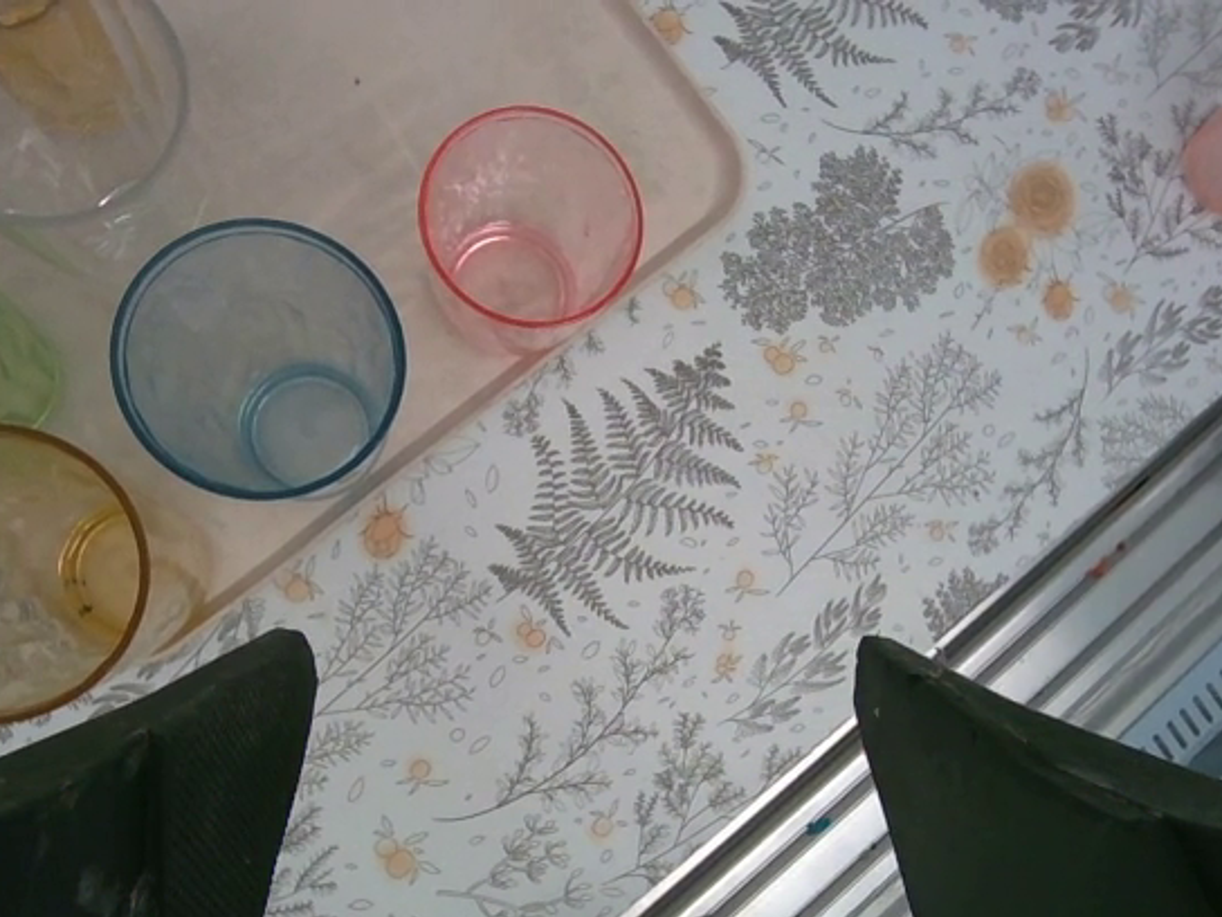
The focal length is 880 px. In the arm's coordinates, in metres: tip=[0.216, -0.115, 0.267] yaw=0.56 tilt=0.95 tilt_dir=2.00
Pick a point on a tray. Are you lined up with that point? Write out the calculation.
Tray: at (324, 100)
Where the gripper would land if it went straight down: (487, 618)
Gap right in the picture ≈ -0.077 m
Gap up in the picture ≈ 0.237 m
Picture right, in the arm's axes = (cos(yaw), sin(yaw)) = (cos(0.56), sin(0.56)) = (0.847, 0.531)
Picture up, in the arm's axes = (-sin(yaw), cos(yaw)) = (-0.531, 0.847)
Move = gap right · picture right + gap up · picture up = -0.077 · (0.847, 0.531) + 0.237 · (-0.531, 0.847) = (-0.191, 0.160) m
Target = tip + move = (0.216, -0.115) + (-0.191, 0.160) = (0.025, 0.045) m
Distance to move = √((-0.191)² + 0.160²) = 0.249 m
Lined up (within 0.02 m)? 0.249 ≥ 0.02, so no
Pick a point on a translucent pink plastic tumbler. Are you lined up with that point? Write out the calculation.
Translucent pink plastic tumbler: at (529, 203)
Where the gripper would land if it went straight down: (487, 618)
Gap right in the picture ≈ 0.017 m
Gap up in the picture ≈ 0.190 m
Picture right, in the arm's axes = (cos(yaw), sin(yaw)) = (cos(0.56), sin(0.56)) = (0.847, 0.531)
Picture up, in the arm's axes = (-sin(yaw), cos(yaw)) = (-0.531, 0.847)
Move = gap right · picture right + gap up · picture up = 0.017 · (0.847, 0.531) + 0.190 · (-0.531, 0.847) = (-0.086, 0.170) m
Target = tip + move = (0.216, -0.115) + (-0.086, 0.170) = (0.130, 0.055) m
Distance to move = √((-0.086)² + 0.170²) = 0.191 m
Lined up (within 0.02 m)? 0.191 ≥ 0.02, so no
